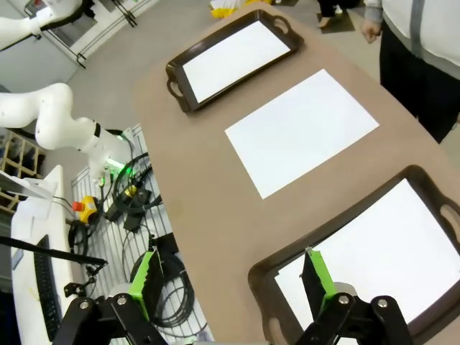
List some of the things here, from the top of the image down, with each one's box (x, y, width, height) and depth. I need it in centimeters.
brown serving tray: [166, 9, 137, 103]; 77.1 cm
white paper sheet: [183, 21, 107, 82]; 70.2 cm
white paper sheet: [226, 70, 153, 128]; 54.2 cm
wooden rack: [0, 131, 45, 82]; 268.8 cm
brown serving tray: [248, 165, 212, 179]; 43.4 cm
white paper sheet: [275, 180, 185, 149]; 38.2 cm
black power adapter: [124, 188, 28, 45]; 80.3 cm
white paper sheet: [11, 199, 23, 43]; 106.9 cm
black keyboard: [34, 235, 28, 106]; 73.3 cm

